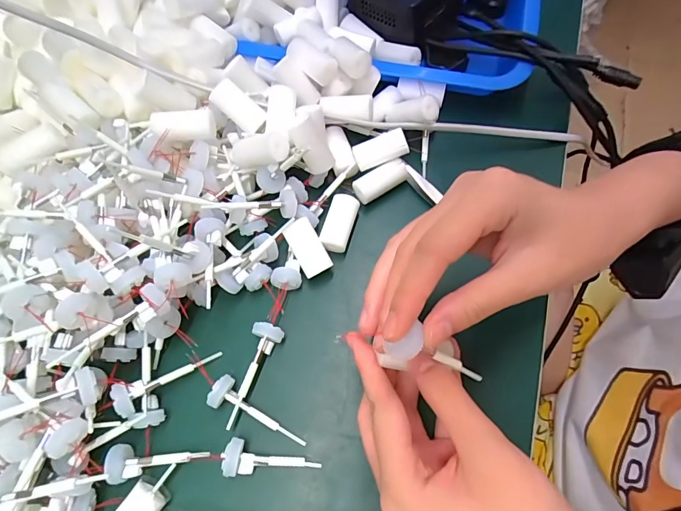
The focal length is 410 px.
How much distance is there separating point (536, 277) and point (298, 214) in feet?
0.559

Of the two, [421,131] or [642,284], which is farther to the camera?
[421,131]

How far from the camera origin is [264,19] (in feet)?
1.163

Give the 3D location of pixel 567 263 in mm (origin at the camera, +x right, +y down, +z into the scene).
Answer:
(105, 4, 190)

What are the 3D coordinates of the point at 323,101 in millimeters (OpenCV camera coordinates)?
(-14, -123, 327)

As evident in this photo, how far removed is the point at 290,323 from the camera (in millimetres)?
285

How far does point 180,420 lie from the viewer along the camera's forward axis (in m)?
0.265

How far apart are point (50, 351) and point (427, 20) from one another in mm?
371

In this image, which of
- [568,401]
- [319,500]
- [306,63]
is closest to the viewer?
[319,500]

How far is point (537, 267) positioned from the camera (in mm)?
188

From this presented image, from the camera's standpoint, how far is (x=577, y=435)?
0.360 meters

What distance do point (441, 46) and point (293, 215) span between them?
8.15 inches

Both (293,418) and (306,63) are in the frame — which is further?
(306,63)

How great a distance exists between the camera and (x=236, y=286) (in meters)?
0.280

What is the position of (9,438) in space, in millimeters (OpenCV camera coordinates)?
(-171, 95, 211)

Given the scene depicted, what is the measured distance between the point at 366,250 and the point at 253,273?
83 mm

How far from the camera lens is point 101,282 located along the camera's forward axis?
232 millimetres

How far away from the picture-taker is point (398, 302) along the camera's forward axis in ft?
0.585

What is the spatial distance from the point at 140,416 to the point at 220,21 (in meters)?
0.327

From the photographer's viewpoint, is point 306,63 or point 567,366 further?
point 567,366

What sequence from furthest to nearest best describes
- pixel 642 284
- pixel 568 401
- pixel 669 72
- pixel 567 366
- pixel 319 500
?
pixel 669 72 > pixel 567 366 > pixel 568 401 > pixel 642 284 > pixel 319 500

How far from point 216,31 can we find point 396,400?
12.50 inches

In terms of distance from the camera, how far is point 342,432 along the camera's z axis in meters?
0.258
